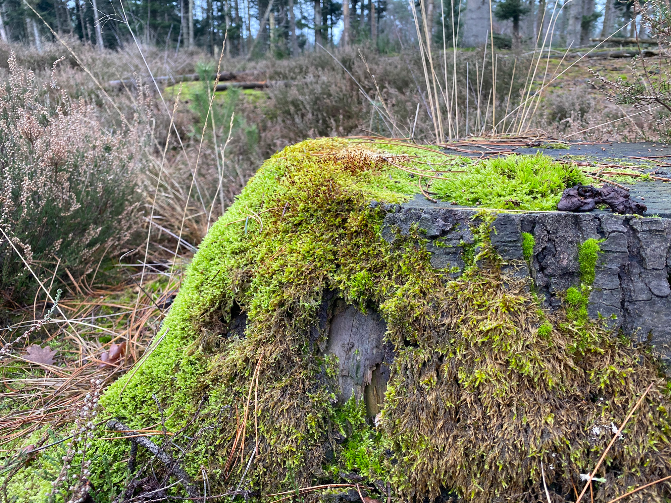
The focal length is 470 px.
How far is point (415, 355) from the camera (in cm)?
35.7
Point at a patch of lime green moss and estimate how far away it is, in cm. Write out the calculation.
Location: (510, 183)
Edges: (431, 188), (585, 179)
Size in pixels = sqrt((585 - 431)**2 + (188 - 179)**2) = 154 px
Real size ~ 12.6 cm
Depth = focal length * real size / size in pixels = 470 * 12.6 / 154 = 38.5 cm
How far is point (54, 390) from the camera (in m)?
0.482
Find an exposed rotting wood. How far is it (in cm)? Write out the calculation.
Location: (360, 356)
Edges: (351, 305), (371, 415)
Size in pixels = sqrt((371 - 351)**2 + (415 - 305)**2) = 112 px
Real size ~ 9.2 cm
Depth = focal length * real size / size in pixels = 470 * 9.2 / 112 = 38.6 cm
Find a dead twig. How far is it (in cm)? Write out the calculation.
Location: (159, 455)
Edges: (110, 419), (199, 491)
Size in pixels = sqrt((199 - 110)**2 + (491 - 419)**2) = 114 px
Real size ~ 8.7 cm
Depth = focal length * real size / size in pixels = 470 * 8.7 / 114 = 35.9 cm
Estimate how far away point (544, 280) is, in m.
0.332
